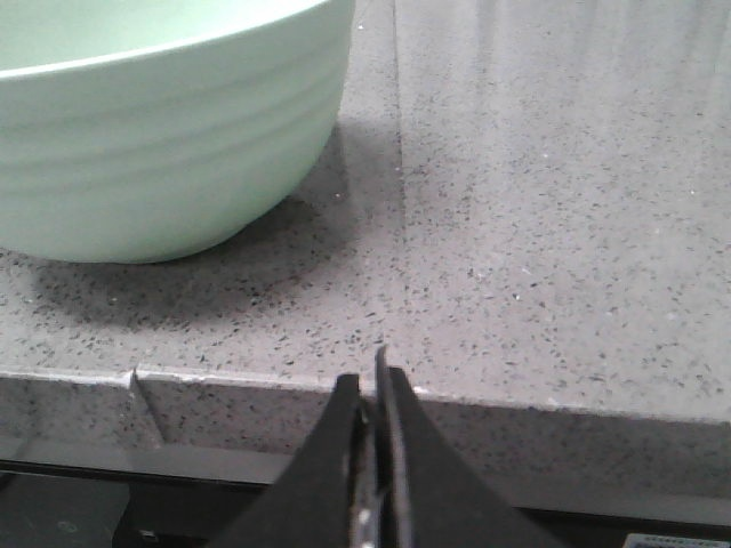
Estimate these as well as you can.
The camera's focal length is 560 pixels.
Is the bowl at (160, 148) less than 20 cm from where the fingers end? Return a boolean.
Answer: true
